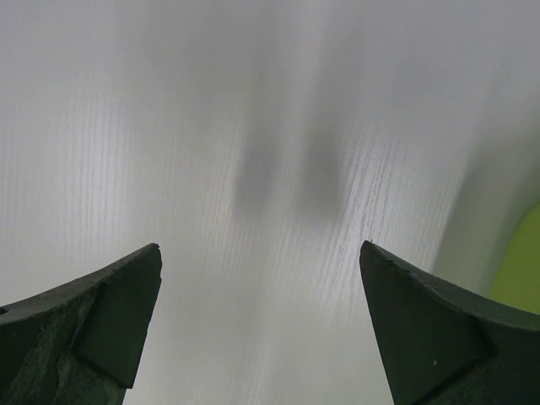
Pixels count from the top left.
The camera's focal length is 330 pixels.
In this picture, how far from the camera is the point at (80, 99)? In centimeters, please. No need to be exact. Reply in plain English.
From where the picture was taken, the point at (80, 99) is about 23 centimeters away.

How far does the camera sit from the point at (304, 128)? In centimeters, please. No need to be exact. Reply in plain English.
The distance between the lens and the point at (304, 128) is 22 centimeters.

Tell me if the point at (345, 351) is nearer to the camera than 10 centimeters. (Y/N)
N

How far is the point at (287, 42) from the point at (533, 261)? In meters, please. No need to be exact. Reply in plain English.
The real-world distance between the point at (287, 42) and the point at (533, 261) is approximately 0.20 meters.

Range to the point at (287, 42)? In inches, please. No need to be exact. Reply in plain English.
The estimated depth of the point at (287, 42) from the camera is 8 inches.

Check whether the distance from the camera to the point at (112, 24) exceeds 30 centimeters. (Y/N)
N

